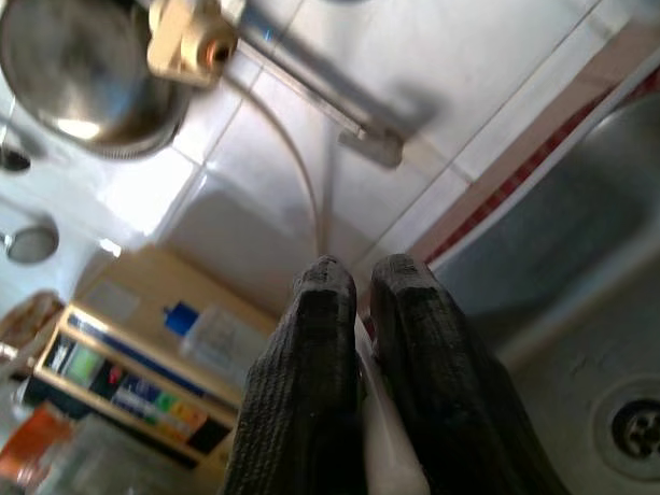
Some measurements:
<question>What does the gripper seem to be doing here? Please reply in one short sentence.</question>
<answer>It seems to be holding a pale, slender object beside a kitchen sink.</answer>
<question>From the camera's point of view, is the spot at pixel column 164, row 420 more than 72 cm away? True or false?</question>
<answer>False</answer>
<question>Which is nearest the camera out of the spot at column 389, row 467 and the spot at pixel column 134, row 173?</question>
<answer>The spot at column 389, row 467</answer>
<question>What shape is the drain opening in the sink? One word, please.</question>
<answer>Round</answer>
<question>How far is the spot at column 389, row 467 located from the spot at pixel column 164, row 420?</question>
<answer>53.1 cm</answer>
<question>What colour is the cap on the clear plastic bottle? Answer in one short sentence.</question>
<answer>The bottle's cap is blue.</answer>
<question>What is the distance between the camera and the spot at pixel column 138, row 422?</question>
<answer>51.8 cm</answer>
